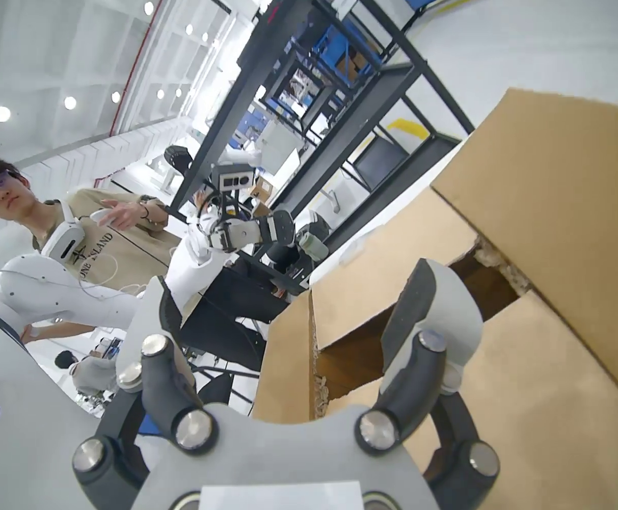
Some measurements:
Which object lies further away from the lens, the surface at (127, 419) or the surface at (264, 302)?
the surface at (264, 302)

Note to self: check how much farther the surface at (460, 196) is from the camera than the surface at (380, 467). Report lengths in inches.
roughly 7.8 in

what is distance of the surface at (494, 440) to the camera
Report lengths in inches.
roughly 5.7 in

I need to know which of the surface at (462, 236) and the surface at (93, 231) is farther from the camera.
the surface at (93, 231)

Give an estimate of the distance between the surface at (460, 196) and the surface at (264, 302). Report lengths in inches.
roughly 35.8 in

